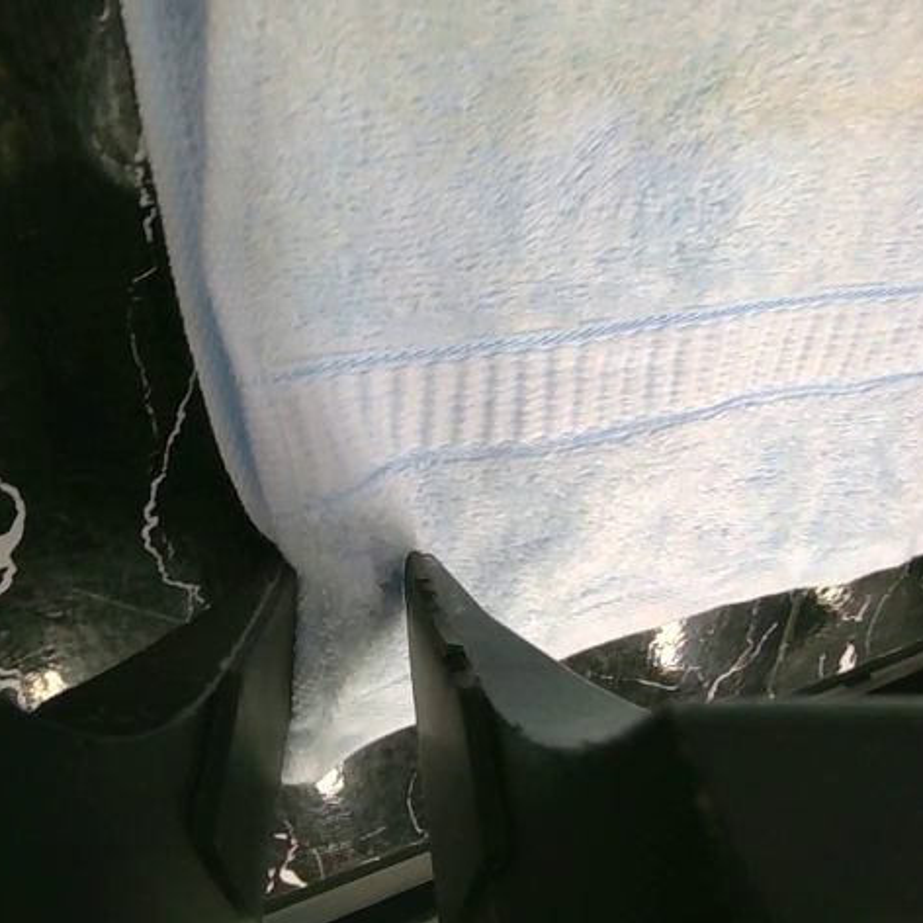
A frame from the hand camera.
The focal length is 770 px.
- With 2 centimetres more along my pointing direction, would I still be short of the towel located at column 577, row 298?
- Yes
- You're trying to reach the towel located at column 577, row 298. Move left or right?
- Looks like right.
